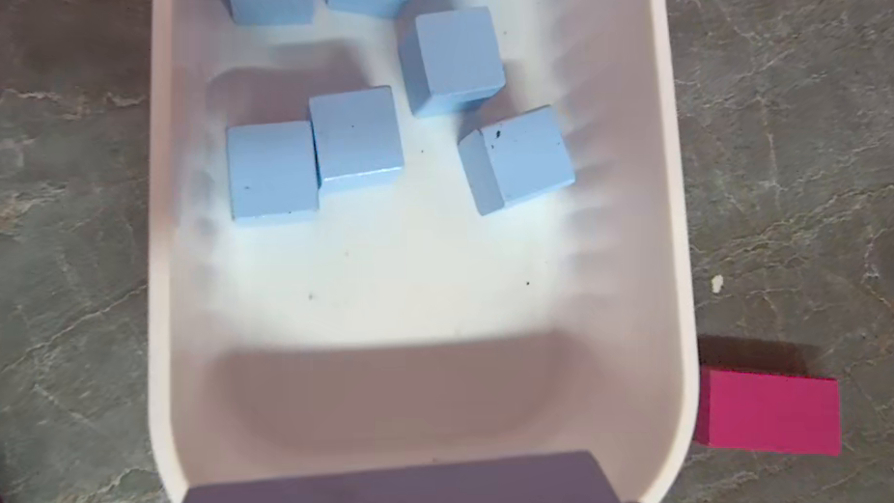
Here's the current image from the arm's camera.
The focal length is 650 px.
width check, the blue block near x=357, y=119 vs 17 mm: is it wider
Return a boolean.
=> true
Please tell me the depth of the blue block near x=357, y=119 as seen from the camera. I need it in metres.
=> 0.23 m
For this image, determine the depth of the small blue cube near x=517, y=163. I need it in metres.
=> 0.24 m
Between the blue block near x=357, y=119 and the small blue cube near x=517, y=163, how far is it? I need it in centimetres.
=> 6 cm
